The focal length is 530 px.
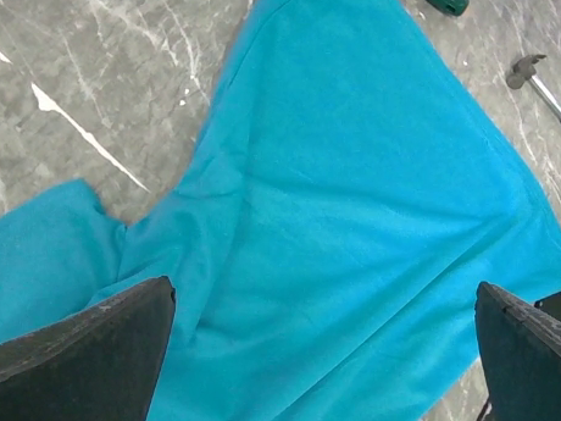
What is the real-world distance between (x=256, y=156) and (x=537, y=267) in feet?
0.984

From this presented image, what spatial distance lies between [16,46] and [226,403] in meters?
0.277

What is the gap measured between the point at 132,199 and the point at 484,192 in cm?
32.9

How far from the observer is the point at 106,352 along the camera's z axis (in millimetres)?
112

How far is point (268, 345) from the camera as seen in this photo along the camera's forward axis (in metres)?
0.377

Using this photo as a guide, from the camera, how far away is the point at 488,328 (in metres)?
0.128

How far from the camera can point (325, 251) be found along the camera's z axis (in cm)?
41.9

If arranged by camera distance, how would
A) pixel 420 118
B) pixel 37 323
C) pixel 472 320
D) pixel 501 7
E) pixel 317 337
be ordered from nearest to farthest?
pixel 37 323 < pixel 317 337 < pixel 472 320 < pixel 420 118 < pixel 501 7

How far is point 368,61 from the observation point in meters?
0.489

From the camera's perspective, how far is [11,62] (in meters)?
0.374

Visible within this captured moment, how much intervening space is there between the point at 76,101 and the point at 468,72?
383 millimetres

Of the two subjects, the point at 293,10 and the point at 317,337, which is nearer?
the point at 317,337

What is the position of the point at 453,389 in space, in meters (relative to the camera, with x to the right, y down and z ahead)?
(0.150, 0.155, 0.435)

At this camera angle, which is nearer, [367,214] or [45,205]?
[45,205]

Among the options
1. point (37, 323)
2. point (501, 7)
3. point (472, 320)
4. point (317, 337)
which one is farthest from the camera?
point (501, 7)

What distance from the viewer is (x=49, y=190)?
35.4 centimetres

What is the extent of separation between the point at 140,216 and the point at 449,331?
0.866ft

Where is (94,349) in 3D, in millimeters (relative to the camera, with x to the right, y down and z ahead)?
(-36, 27, 107)

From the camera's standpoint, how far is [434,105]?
507 mm

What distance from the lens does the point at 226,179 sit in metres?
0.374

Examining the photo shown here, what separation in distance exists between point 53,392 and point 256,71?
0.357 metres

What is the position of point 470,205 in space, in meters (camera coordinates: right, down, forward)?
(0.184, -0.005, 0.491)
